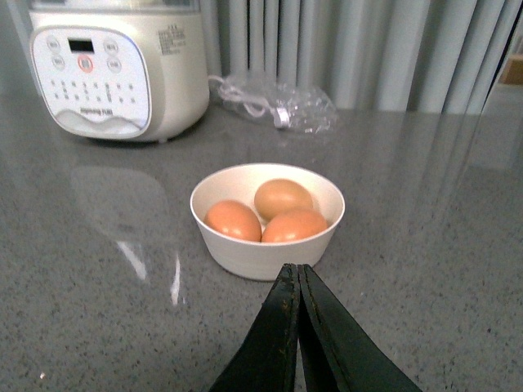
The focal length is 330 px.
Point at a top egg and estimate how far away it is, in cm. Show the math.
Pixel: (280, 195)
Endpoints: (254, 204), (306, 189)
Apparent size = √((306 - 254)² + (204 - 189)²) = 54 px
Physical size ≈ 4.7 cm
Depth = focal length · physical size / apparent size = 330 · 4.7 / 54 = 28.7 cm
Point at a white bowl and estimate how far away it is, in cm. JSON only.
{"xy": [253, 260], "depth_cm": 21.8}
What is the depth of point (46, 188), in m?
0.356
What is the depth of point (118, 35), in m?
0.362
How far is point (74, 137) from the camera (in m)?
0.487
